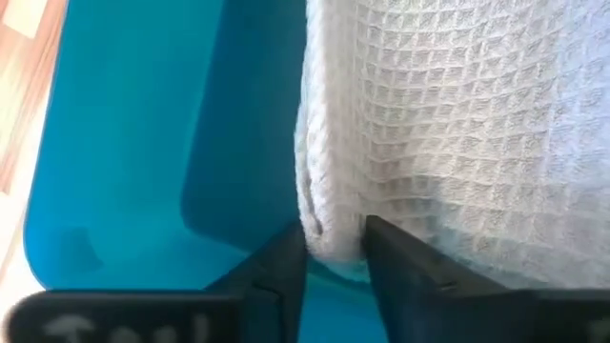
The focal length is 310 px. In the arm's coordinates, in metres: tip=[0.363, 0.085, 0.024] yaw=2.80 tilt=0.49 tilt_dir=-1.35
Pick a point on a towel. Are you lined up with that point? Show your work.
Towel: at (333, 233)
Spot straight below the gripper: (338, 226)
Offset right in the picture ≈ 0.000 m
Offset up in the picture ≈ -0.001 m
Picture right, in the arm's axes = (cos(yaw), sin(yaw)) = (cos(2.80), sin(2.80)) = (-0.942, 0.335)
Picture up, in the arm's axes = (-sin(yaw), cos(yaw)) = (-0.335, -0.942)
Move = offset right × picture right + offset up × picture up = 0.000 × (-0.942, 0.335) + (-0.001) × (-0.335, -0.942) = (0.000, 0.001) m
New position = tip + move = (0.363, 0.085) + (0.000, 0.001) = (0.363, 0.086) m
Length of the move = √(0.000² + 0.001²) = 0.001 m
Lined up (within 0.02 m)? 0.001 < 0.02, so yes
